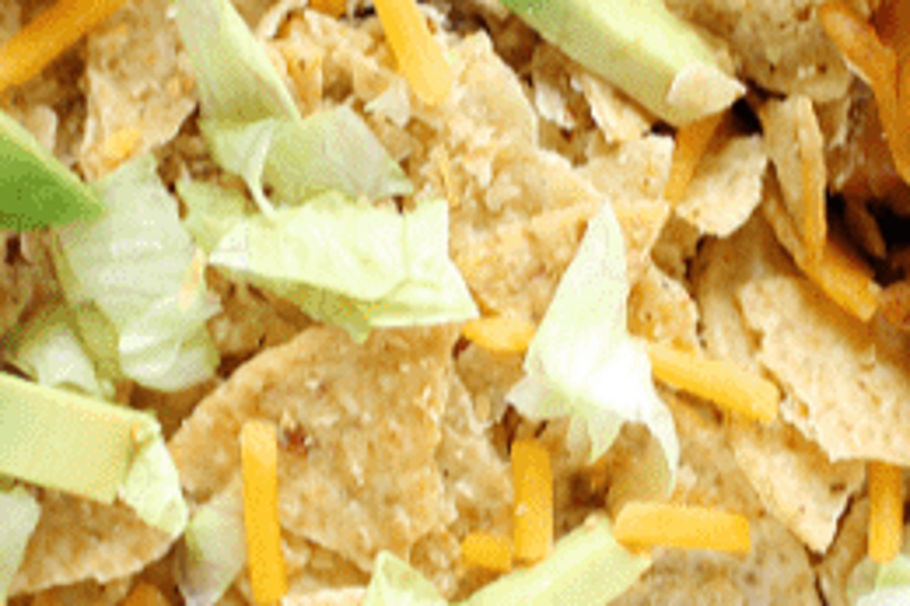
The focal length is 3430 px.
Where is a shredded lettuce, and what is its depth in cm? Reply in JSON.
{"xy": [593, 359], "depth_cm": 35.3}
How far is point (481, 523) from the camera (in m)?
0.36
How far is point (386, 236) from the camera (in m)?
0.35
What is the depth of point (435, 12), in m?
0.37
